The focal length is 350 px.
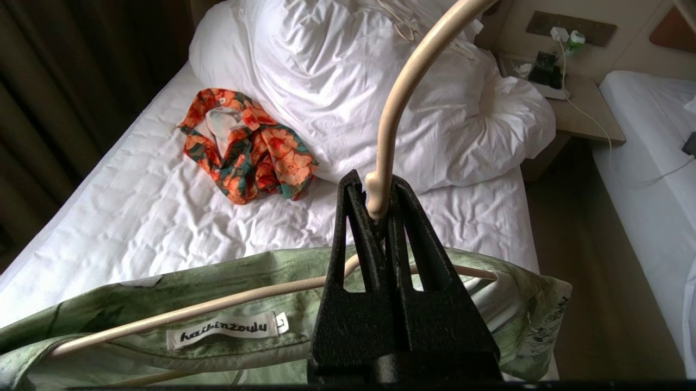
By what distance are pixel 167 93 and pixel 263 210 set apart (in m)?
0.578

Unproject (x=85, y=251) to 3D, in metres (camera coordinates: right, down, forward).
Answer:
(-0.576, 0.119, 0.765)

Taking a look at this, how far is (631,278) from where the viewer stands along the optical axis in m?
1.330

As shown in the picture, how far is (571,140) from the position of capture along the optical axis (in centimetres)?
176.9

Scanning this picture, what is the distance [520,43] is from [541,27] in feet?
0.314

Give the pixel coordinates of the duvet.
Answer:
(380,81)

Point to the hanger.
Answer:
(402, 92)

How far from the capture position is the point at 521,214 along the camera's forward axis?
97.8 centimetres

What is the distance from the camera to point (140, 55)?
170.9 centimetres

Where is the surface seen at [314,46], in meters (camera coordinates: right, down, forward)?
(-0.082, -0.361, 0.841)

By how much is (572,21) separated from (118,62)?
198.8 centimetres

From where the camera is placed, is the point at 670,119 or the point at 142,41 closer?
the point at 670,119

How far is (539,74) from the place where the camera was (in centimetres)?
147.2

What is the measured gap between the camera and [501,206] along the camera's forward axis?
3.184 feet

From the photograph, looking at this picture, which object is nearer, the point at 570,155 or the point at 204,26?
the point at 204,26

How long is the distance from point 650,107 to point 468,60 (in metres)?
0.933

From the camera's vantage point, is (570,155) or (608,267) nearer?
(608,267)

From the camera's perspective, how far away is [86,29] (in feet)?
4.823

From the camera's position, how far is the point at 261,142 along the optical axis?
886mm
